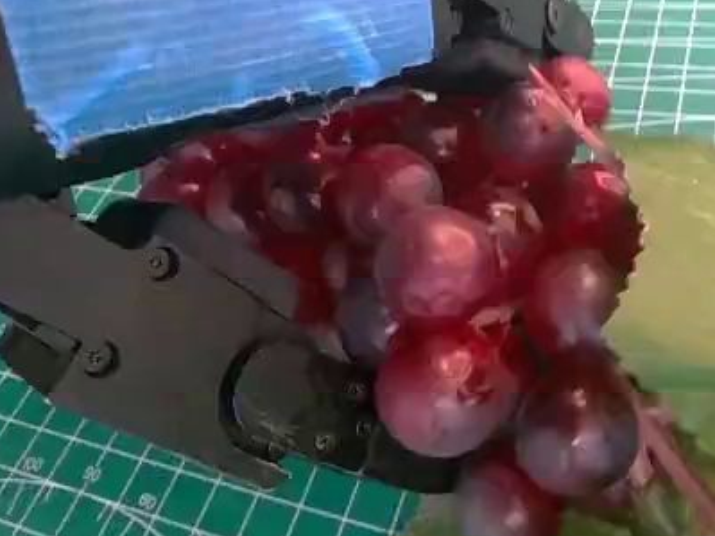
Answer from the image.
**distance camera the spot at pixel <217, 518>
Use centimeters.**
Approximately 14.5 centimeters

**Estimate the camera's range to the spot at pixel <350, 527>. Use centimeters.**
Approximately 13.7 centimeters

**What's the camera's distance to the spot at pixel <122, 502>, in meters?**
Approximately 0.154 meters

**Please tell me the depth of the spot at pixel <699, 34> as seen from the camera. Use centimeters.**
Approximately 19.2 centimeters

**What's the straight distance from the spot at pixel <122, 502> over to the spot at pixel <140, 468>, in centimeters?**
Approximately 0.7 centimeters

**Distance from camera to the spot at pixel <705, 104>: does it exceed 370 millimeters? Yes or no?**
No

